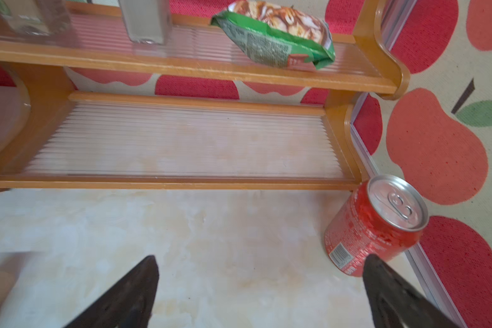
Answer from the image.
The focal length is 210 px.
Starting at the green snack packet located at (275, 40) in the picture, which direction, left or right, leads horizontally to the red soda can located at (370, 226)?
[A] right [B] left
[A]
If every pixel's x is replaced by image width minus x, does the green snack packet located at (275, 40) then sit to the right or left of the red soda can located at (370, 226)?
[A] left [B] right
[B]
